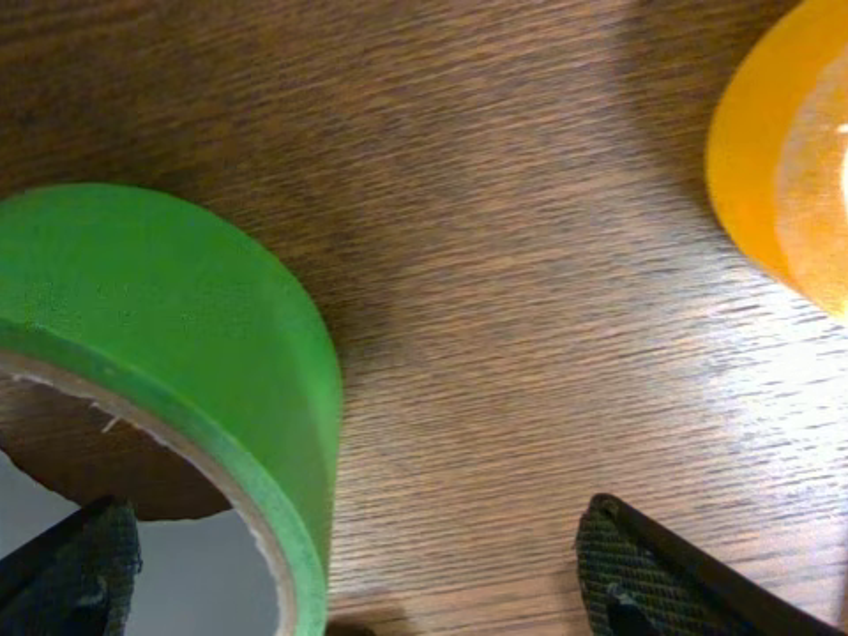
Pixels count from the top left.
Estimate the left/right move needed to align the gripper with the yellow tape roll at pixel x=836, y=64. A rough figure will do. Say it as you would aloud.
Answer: right six centimetres
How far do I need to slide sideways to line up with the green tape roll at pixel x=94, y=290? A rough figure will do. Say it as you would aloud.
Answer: left three centimetres
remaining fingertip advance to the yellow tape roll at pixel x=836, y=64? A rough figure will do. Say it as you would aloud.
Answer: one centimetre
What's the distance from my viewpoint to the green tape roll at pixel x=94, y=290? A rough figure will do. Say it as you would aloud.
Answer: seven centimetres
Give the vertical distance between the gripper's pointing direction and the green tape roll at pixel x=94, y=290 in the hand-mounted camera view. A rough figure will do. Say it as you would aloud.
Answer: up five centimetres
